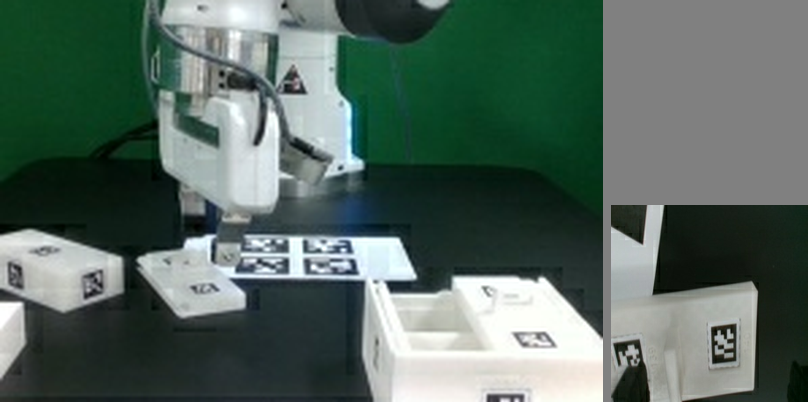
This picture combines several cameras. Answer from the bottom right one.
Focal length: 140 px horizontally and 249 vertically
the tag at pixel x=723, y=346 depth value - 0.112 m.
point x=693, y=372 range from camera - 0.116 m.
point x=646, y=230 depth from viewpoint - 0.101 m.
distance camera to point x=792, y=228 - 0.106 m.
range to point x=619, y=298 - 0.111 m.
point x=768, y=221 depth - 0.104 m.
